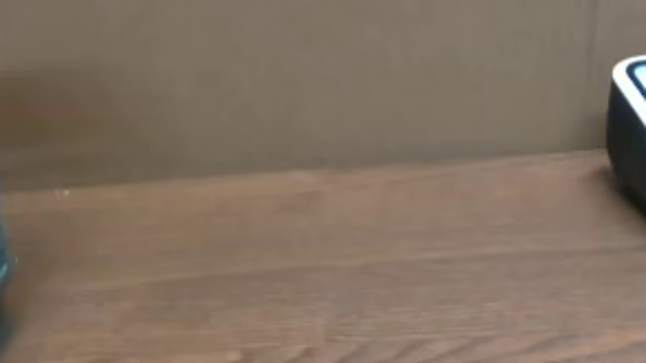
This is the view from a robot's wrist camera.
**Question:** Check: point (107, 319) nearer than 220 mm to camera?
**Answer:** no

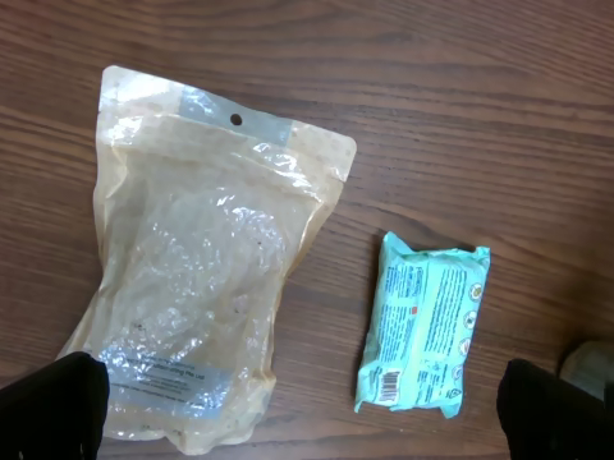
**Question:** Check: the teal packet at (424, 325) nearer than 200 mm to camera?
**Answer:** no

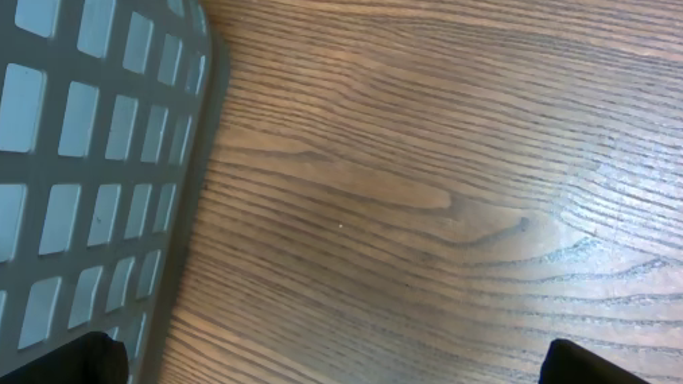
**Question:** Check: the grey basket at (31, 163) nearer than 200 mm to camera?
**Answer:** yes

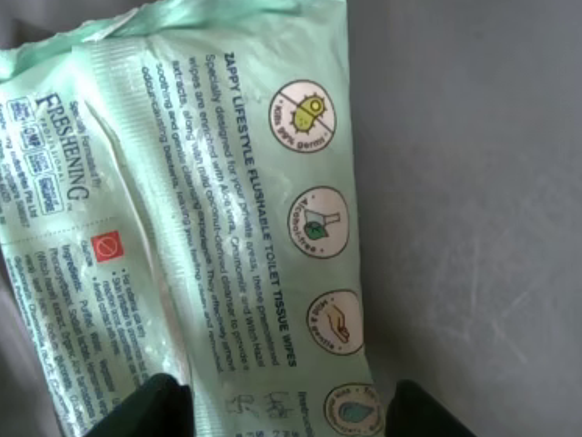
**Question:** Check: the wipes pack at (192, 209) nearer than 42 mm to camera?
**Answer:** no

